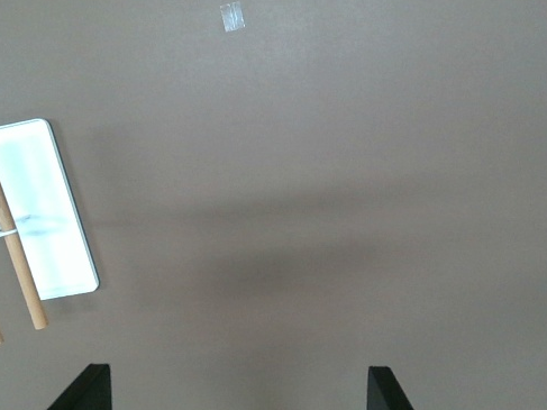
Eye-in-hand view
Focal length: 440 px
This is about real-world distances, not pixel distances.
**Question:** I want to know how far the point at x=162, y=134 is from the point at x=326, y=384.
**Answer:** 42.4 cm.

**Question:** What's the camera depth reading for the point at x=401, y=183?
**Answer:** 55.9 cm.

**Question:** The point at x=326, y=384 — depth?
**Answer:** 63.4 cm.

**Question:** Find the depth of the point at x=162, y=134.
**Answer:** 55.3 cm.

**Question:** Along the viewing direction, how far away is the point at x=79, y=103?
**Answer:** 54.6 cm.

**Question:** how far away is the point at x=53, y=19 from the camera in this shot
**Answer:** 52.3 cm.

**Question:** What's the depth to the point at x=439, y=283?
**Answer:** 59.1 cm.

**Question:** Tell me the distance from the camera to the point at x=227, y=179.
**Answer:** 56.4 cm.

